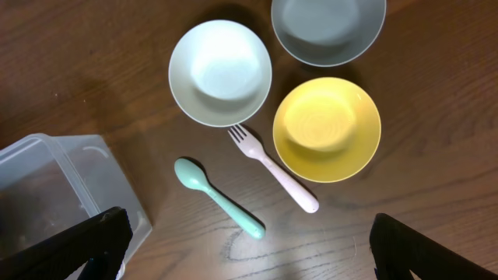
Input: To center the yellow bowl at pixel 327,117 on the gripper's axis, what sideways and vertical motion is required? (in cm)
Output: right 10.3 cm and down 3.8 cm
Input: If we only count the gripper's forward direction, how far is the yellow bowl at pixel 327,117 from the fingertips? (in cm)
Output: 23.5 cm
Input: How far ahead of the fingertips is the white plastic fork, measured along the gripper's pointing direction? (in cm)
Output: 23.0 cm
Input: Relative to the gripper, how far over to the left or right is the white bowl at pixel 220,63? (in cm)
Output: left 3.6 cm
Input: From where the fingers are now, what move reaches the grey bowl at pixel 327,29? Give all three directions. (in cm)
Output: right 9.9 cm, up 6.5 cm and forward 26.7 cm
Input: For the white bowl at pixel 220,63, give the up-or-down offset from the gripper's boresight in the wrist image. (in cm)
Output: up 2.4 cm
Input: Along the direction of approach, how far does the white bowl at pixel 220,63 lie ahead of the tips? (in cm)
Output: 26.9 cm
